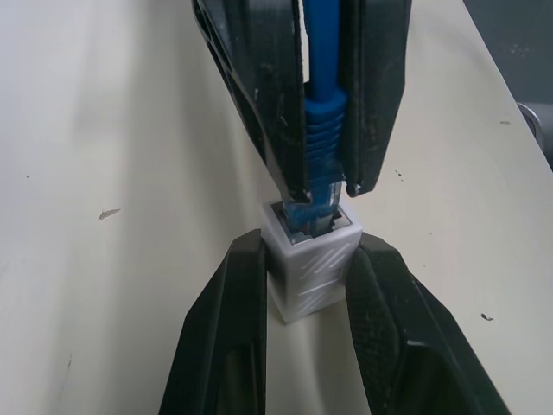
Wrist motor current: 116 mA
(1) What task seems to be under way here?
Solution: plugging a cable into a connector
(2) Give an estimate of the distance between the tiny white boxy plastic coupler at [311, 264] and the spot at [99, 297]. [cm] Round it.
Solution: 7 centimeters
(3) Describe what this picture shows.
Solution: Dark gripper fingers hold a small white boxy piece above a pale, marked surface while another dark gripper holds a blue cable with a clear plug at its opening.
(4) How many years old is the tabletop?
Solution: can't tell from the photo
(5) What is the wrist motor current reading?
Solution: The wrist motor current is 116 mA.
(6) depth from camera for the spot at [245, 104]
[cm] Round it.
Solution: 6 centimeters
